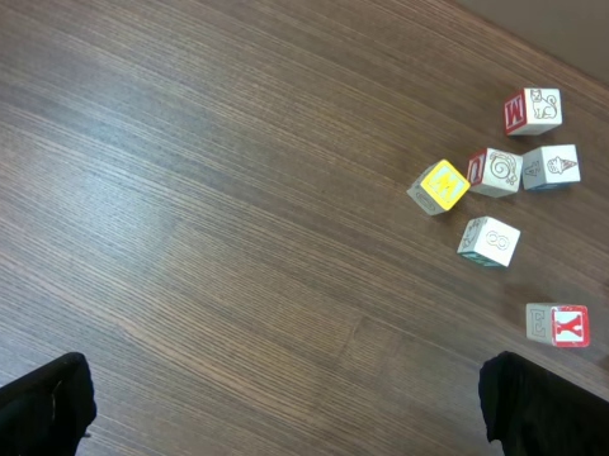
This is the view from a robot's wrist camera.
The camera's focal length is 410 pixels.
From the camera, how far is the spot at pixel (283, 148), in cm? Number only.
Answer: 33.8
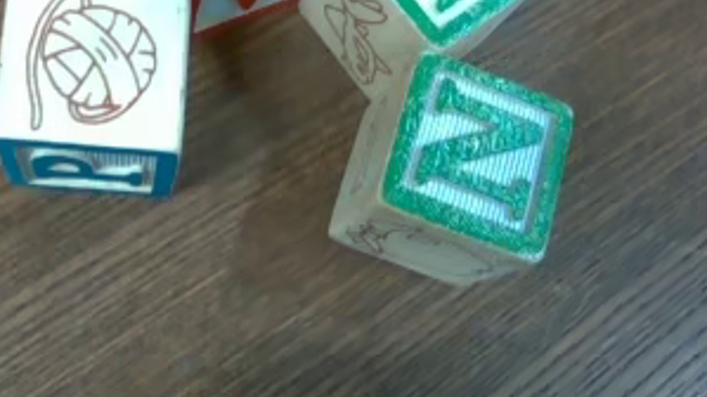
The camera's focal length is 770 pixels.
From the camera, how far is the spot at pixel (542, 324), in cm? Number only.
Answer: 16.0
